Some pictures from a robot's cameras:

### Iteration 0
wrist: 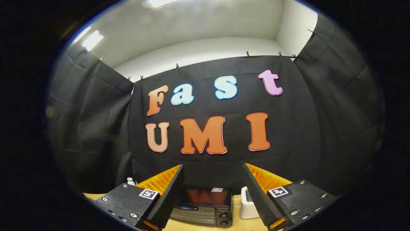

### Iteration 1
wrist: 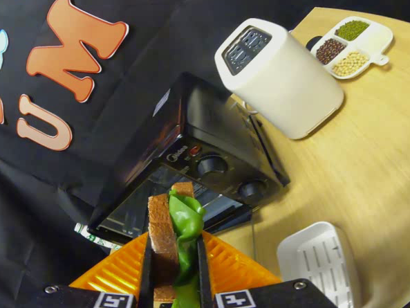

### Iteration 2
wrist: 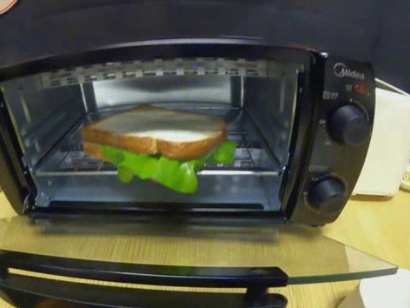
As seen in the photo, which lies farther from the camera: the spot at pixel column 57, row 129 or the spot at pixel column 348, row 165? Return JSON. {"estimate": "spot at pixel column 57, row 129"}
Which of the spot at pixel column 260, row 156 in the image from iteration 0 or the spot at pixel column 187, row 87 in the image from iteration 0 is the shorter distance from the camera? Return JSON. {"estimate": "spot at pixel column 260, row 156 in the image from iteration 0"}
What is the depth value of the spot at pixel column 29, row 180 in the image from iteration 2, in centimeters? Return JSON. {"estimate_cm": 22.0}
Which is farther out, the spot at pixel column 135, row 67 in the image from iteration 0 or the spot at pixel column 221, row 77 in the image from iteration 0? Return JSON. {"estimate": "spot at pixel column 135, row 67 in the image from iteration 0"}
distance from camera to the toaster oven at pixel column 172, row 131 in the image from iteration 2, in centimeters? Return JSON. {"estimate_cm": 23.1}
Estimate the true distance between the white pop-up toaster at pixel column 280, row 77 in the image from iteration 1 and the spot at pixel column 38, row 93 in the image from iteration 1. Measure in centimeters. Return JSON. {"estimate_cm": 81.7}
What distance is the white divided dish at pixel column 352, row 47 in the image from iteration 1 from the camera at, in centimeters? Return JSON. {"estimate_cm": 29.1}
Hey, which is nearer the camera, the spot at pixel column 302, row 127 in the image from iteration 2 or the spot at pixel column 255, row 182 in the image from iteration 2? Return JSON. {"estimate": "spot at pixel column 302, row 127 in the image from iteration 2"}
